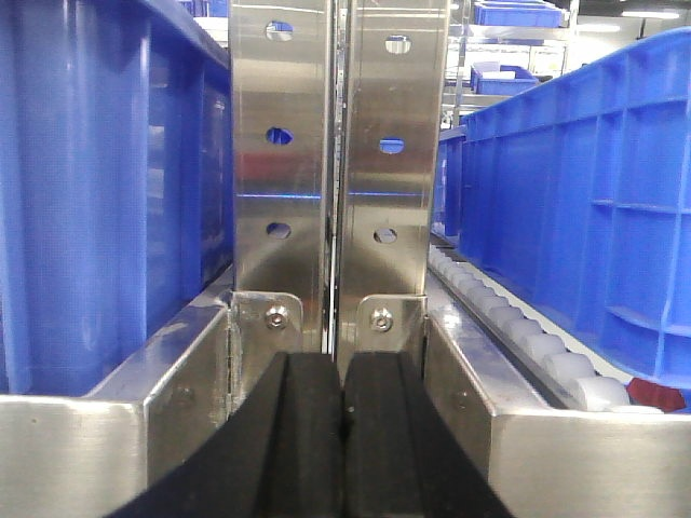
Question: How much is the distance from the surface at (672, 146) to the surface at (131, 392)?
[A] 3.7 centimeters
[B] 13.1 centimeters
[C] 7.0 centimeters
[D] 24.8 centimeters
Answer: [D] 24.8 centimeters

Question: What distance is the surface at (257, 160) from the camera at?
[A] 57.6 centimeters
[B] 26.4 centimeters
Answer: [B] 26.4 centimeters

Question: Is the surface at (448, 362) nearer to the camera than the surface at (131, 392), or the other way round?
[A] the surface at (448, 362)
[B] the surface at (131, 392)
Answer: [B] the surface at (131, 392)

